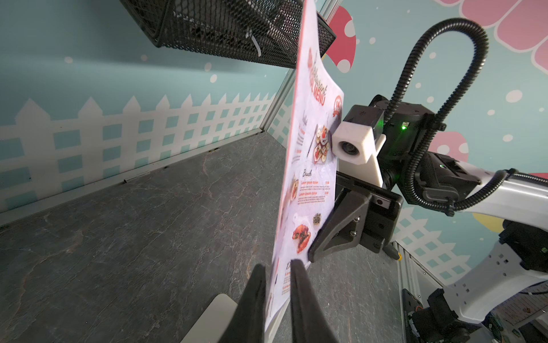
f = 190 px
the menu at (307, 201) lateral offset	Right: 2.6 centimetres.
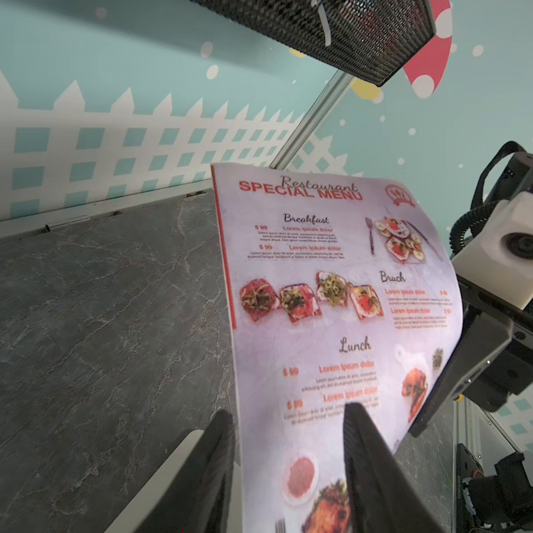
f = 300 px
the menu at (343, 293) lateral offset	Right: 2.6 centimetres.
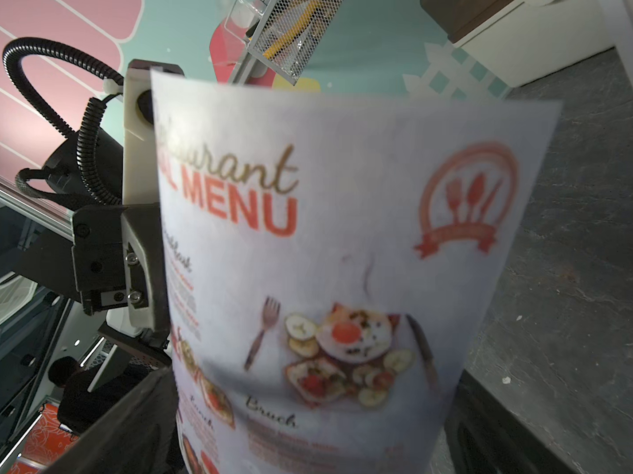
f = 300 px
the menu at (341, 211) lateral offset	Right: 0.6 centimetres.
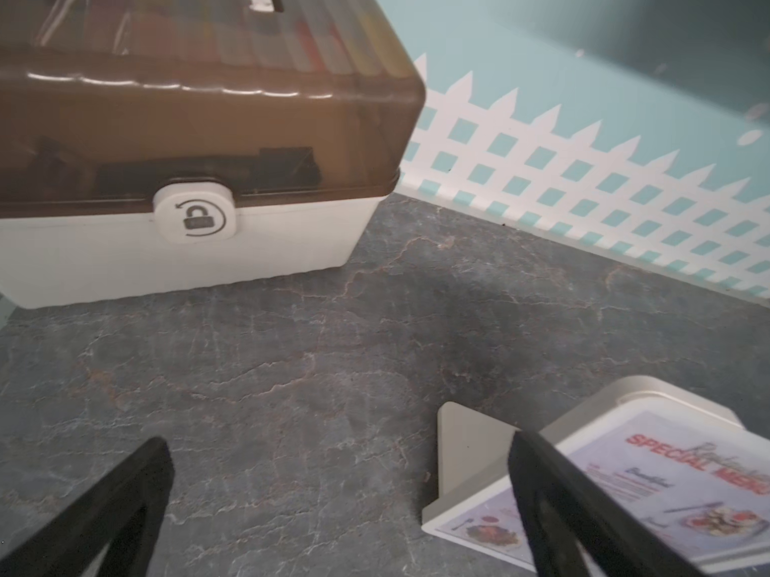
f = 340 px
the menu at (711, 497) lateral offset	Right: 21.1 centimetres.
